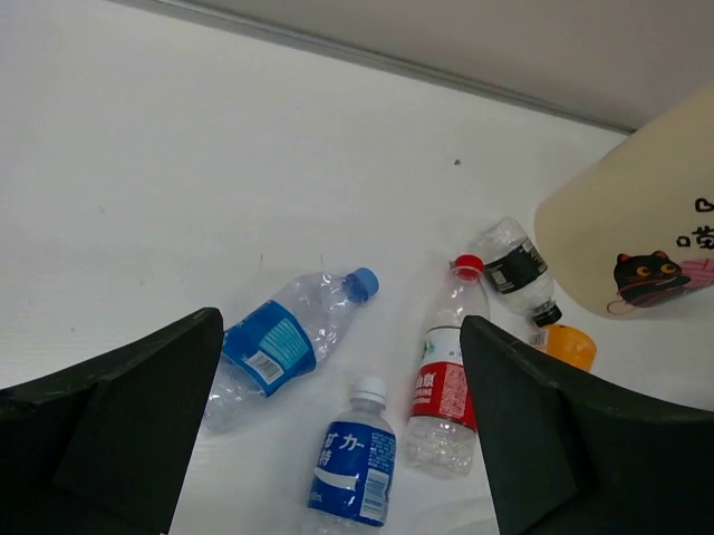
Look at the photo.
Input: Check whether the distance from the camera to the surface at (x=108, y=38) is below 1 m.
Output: Yes.
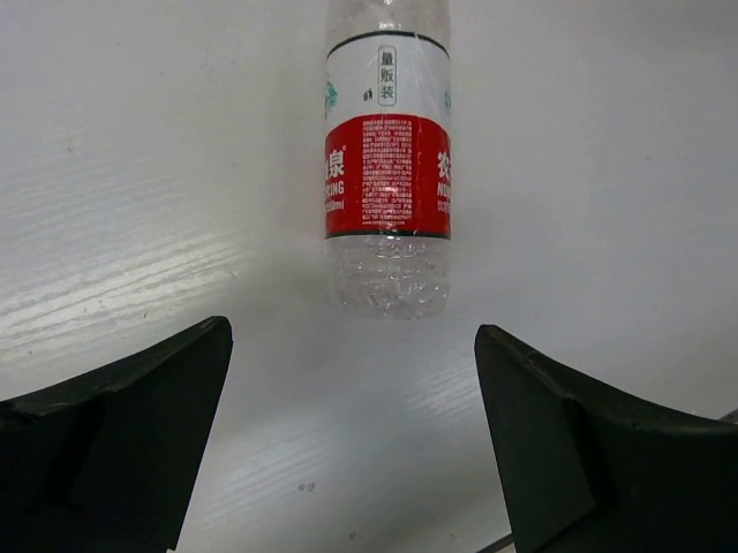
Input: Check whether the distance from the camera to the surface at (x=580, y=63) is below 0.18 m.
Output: No.
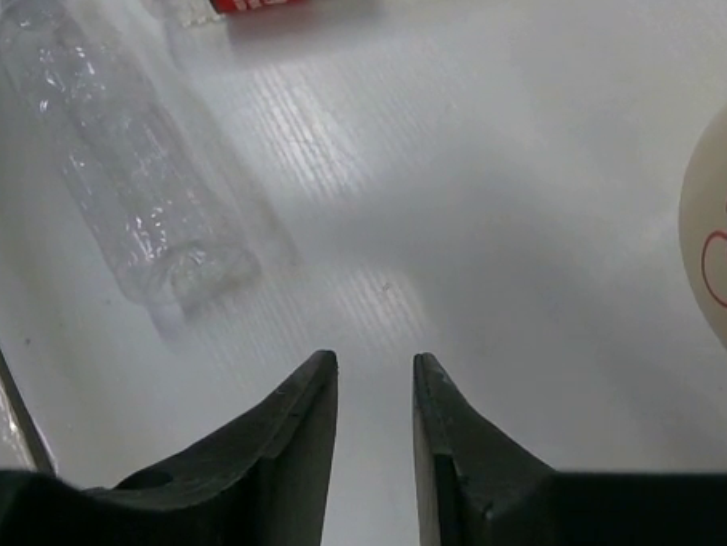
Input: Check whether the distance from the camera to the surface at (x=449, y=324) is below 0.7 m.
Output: Yes.
